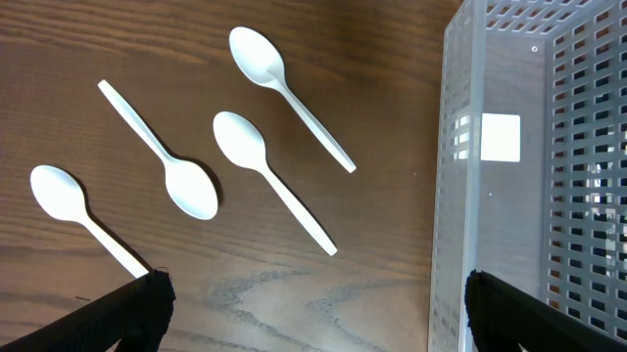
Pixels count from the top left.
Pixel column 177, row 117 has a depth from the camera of 29.6 cm.
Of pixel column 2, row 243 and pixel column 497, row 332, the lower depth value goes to pixel column 497, row 332.
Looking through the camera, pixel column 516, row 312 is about 7.2 cm away.
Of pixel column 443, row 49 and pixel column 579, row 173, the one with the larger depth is pixel column 443, row 49.
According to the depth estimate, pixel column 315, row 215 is 29.5 cm from the camera.
